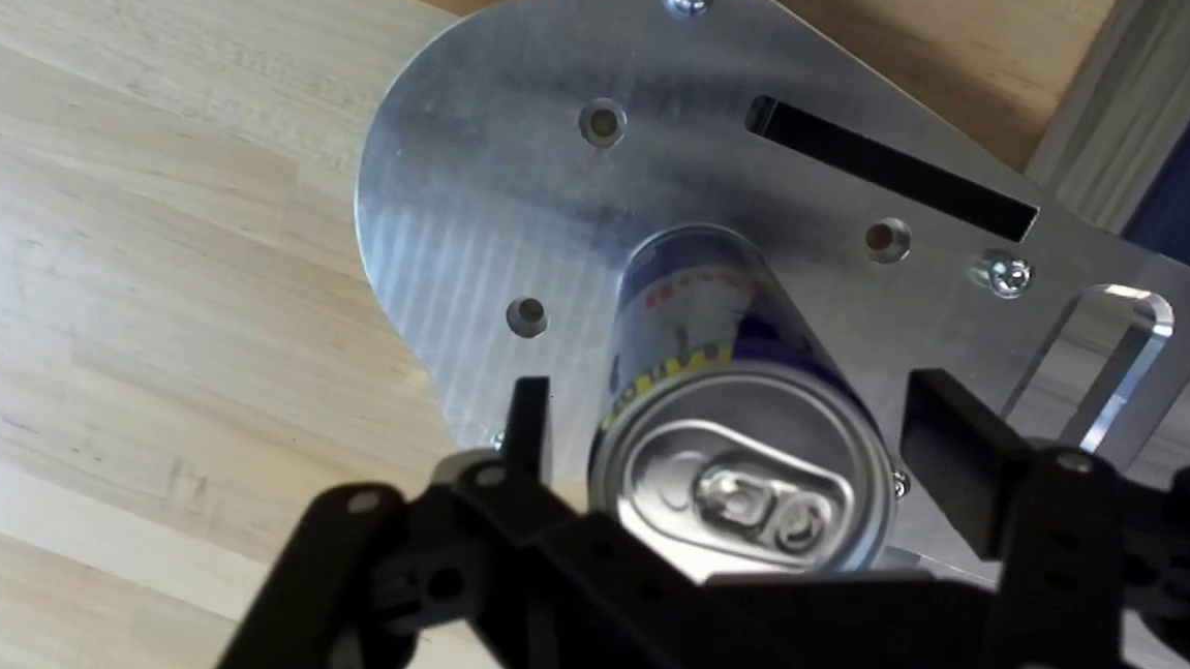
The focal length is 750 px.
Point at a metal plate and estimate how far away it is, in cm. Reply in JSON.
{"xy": [510, 210], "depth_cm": 25.3}
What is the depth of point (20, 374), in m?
0.31
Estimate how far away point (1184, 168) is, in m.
0.94
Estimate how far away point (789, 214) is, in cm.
24.8
